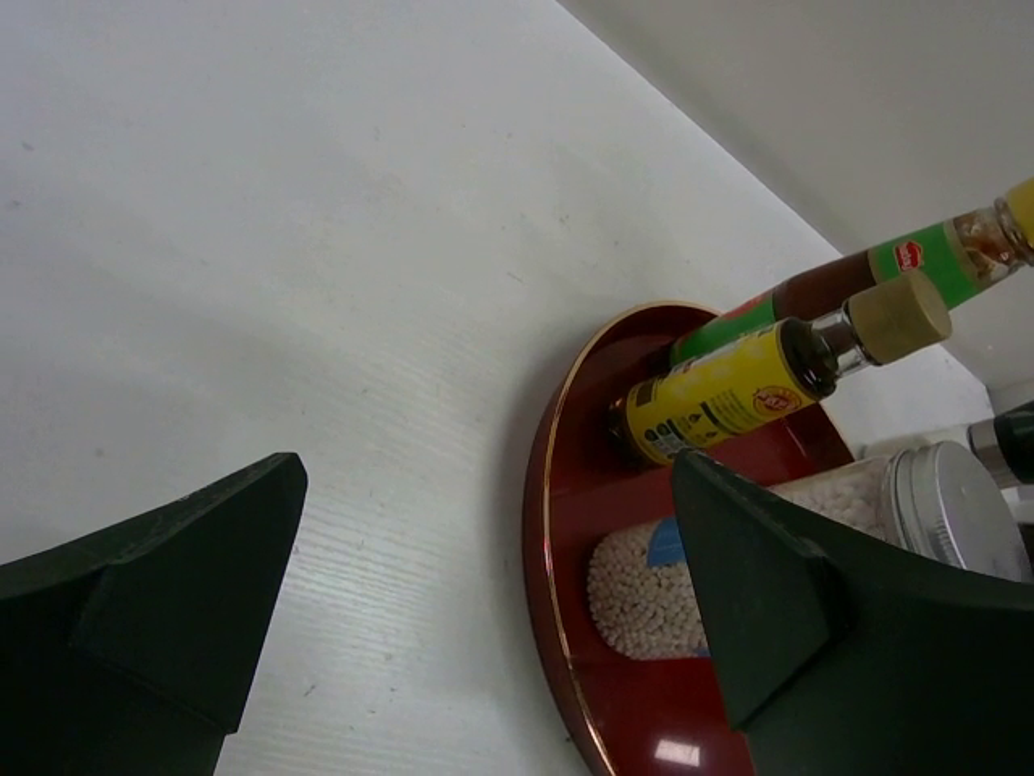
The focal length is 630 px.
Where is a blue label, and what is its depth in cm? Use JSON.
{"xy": [666, 550], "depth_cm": 25.2}
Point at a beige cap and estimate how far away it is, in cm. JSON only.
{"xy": [899, 316], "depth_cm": 22.2}
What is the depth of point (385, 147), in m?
0.311
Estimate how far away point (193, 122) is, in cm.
25.3
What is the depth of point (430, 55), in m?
0.358
